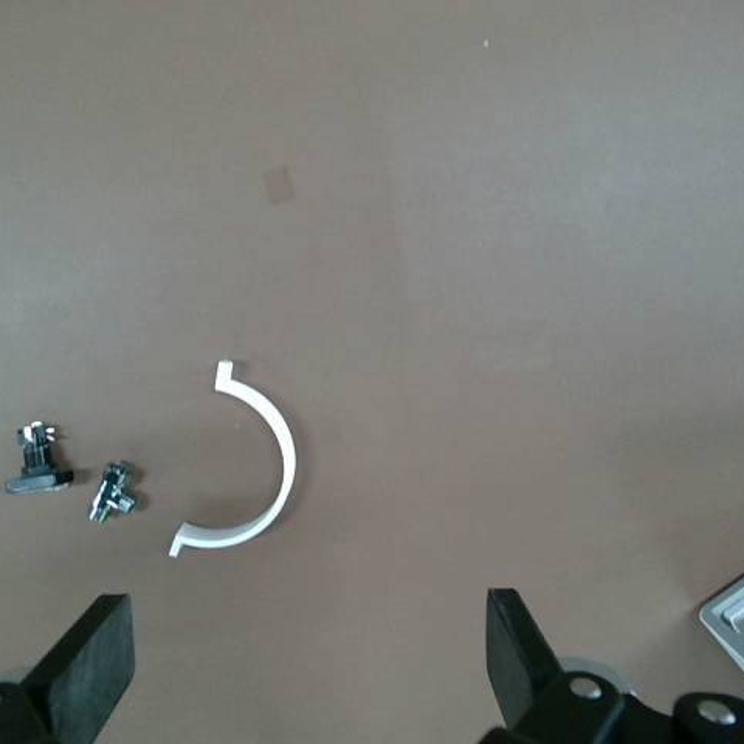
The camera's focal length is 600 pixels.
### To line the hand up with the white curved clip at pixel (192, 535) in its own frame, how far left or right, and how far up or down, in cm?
14.2 to the left, then 12.4 down

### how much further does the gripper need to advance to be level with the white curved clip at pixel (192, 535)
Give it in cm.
40.3

